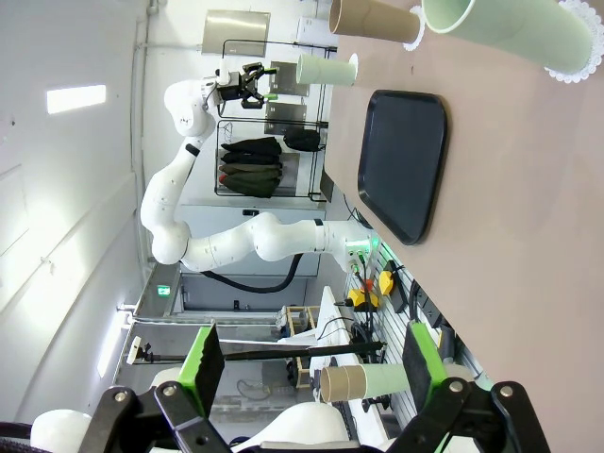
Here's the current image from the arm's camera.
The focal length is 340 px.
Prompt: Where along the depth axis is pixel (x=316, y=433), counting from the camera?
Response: 40 cm

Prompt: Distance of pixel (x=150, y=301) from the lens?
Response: 462 cm

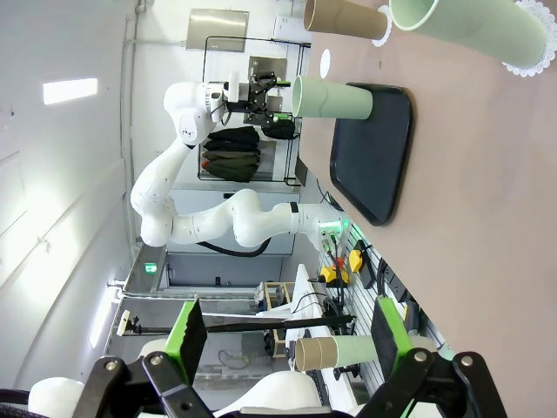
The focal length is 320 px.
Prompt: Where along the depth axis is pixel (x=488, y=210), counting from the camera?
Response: 31 cm

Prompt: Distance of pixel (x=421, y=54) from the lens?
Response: 43 cm

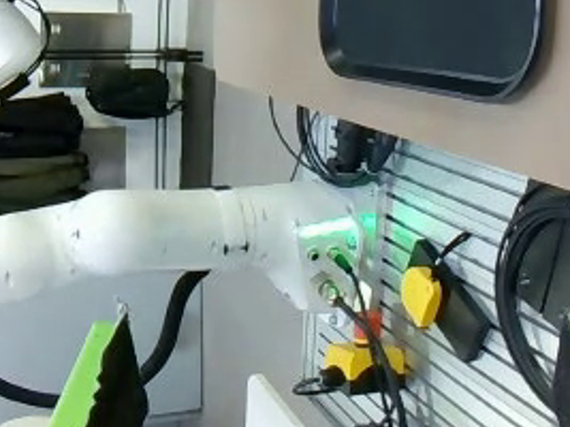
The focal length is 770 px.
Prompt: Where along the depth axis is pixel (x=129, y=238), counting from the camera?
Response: 90 cm

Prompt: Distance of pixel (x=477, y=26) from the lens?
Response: 55 cm

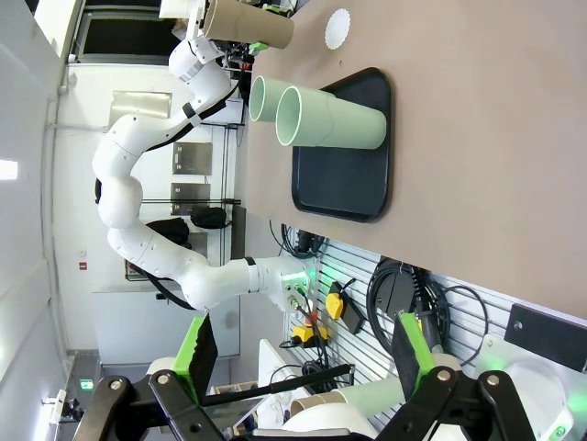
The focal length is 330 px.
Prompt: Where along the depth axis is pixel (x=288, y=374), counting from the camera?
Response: 106 cm

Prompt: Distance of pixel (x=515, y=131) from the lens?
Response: 30 cm

